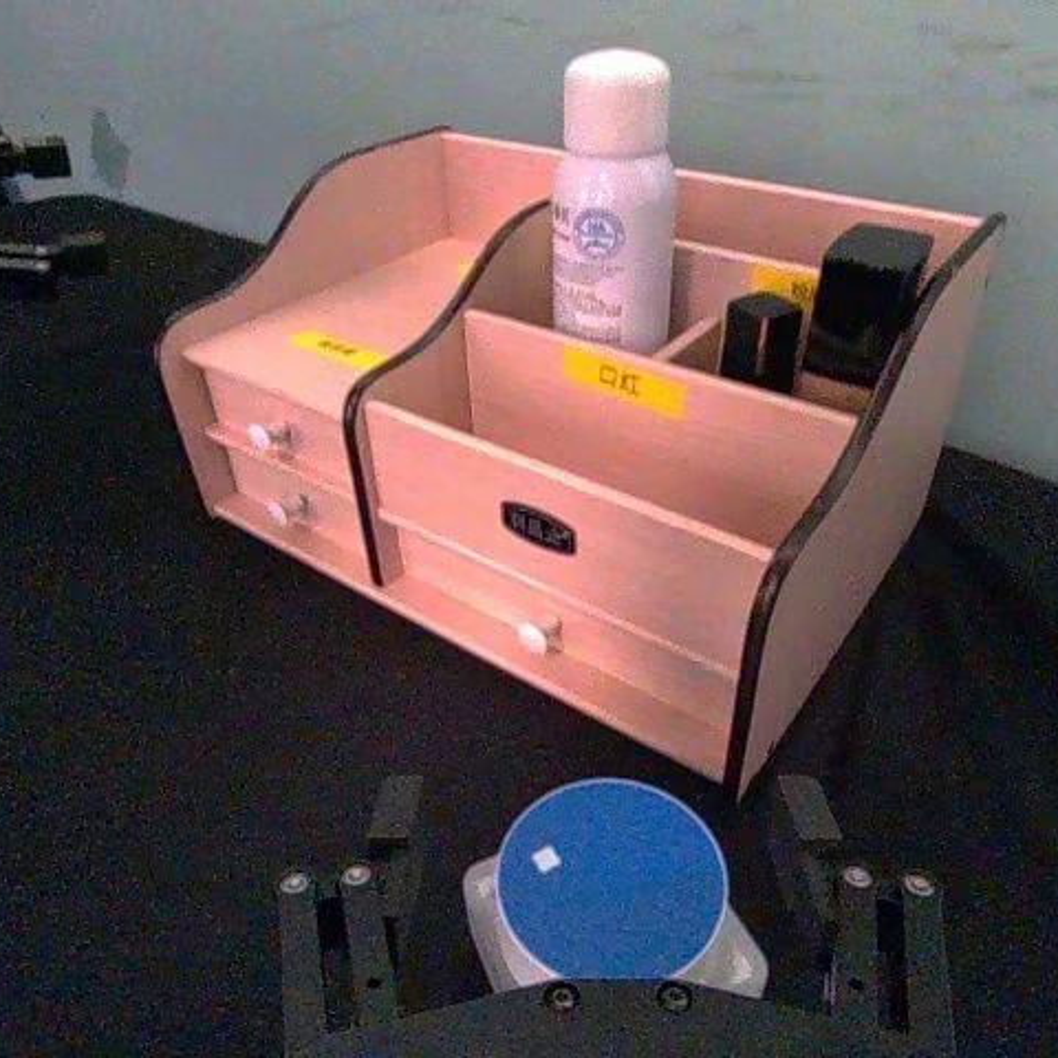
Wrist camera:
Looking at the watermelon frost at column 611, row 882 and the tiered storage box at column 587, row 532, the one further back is the tiered storage box.
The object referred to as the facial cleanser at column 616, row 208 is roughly 9.6cm long.
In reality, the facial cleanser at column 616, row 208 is 4.3cm wide.
